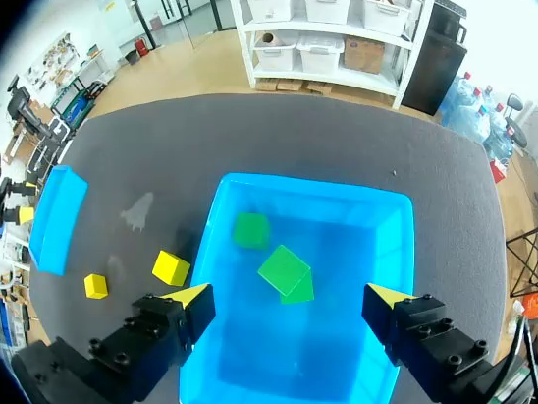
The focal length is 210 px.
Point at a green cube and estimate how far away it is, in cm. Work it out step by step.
Pixel: (284, 270)
Edges: (277, 290), (304, 263)
Apparent size = √((304 - 277)² + (290 - 263)²) = 38 px
Real size ≈ 2.8 cm
Distance = focal length · real size / apparent size = 210 · 2.8 / 38 = 15.5 cm
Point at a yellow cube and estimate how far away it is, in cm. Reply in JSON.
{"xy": [170, 269], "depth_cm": 18.8}
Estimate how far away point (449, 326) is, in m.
0.057
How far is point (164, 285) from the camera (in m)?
0.210
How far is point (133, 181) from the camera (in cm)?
27.3
